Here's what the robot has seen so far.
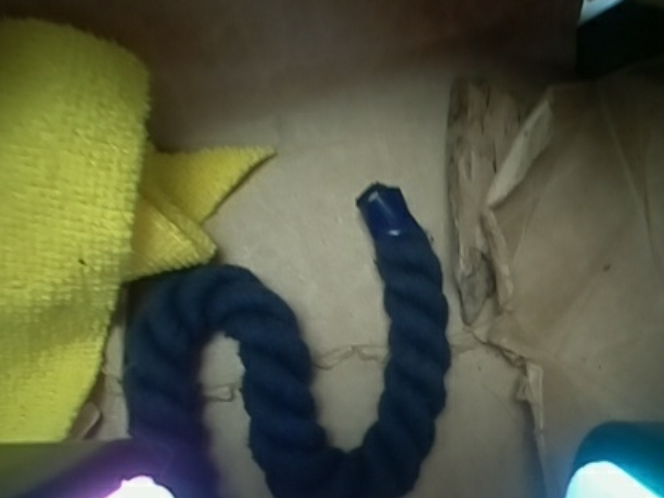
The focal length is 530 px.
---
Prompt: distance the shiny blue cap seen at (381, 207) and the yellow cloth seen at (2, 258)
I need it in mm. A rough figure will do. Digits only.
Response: 93

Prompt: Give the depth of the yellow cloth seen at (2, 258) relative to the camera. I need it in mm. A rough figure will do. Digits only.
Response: 116

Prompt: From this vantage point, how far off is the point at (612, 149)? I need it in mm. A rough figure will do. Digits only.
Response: 149

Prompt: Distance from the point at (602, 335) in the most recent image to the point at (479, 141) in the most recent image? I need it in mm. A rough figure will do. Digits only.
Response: 65

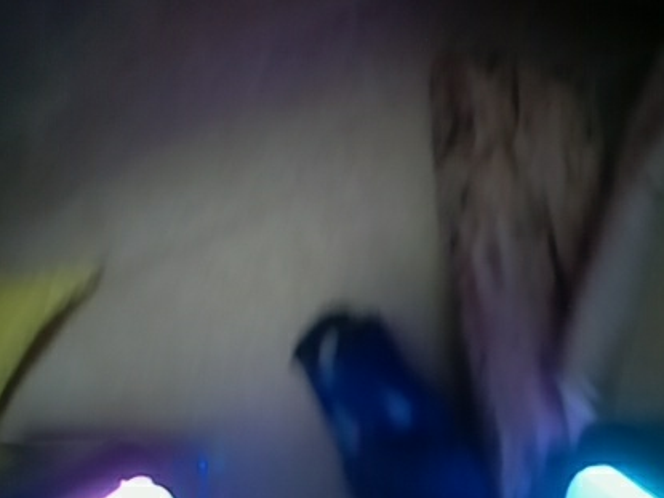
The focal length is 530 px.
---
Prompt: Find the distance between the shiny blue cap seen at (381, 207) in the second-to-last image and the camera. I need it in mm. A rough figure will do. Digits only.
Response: 147

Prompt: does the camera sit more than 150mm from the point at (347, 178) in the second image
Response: No.

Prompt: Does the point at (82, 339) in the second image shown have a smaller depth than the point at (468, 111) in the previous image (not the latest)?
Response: Yes.

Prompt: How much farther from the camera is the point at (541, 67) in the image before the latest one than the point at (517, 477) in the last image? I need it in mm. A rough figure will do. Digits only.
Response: 82

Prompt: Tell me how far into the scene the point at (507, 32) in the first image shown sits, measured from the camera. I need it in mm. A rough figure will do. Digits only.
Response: 153

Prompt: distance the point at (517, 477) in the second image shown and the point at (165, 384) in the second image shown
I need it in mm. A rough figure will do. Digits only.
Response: 52

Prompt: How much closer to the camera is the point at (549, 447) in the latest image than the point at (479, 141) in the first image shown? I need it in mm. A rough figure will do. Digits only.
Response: 70

